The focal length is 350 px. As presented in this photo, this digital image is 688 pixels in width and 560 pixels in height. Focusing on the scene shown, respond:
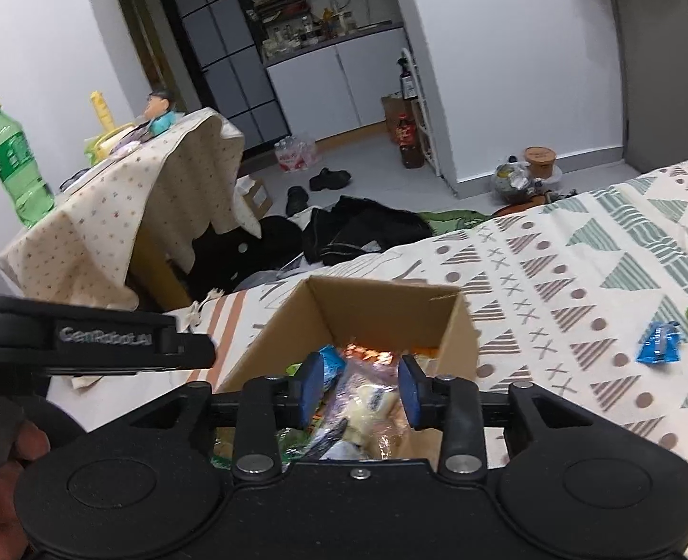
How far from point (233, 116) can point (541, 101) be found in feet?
8.057

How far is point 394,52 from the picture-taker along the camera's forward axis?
2.032 metres

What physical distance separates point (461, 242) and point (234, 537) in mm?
437

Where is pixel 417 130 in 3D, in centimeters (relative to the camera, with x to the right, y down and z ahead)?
(35.8, -74.1, 162.3)

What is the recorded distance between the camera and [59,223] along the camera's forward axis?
0.384 metres

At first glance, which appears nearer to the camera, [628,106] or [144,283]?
[144,283]

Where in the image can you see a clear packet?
(369, 397)

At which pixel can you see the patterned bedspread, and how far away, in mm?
(564, 295), 318 mm

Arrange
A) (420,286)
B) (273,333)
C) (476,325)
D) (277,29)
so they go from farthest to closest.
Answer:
(277,29), (476,325), (273,333), (420,286)

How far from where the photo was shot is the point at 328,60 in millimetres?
2057

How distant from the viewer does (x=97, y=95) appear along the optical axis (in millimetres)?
602

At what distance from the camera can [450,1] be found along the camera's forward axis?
923 millimetres

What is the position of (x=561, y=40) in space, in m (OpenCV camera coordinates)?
(0.847, -0.949, 0.963)

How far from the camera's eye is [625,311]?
27.1cm

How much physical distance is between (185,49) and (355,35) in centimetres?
148.2

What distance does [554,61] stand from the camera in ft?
3.365

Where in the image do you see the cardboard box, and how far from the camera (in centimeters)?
(387, 305), 30.1 centimeters

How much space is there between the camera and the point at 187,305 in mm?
817

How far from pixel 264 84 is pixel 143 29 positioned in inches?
48.60

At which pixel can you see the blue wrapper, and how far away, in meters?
(658, 342), 0.216 meters

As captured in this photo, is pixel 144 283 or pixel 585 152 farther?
pixel 585 152
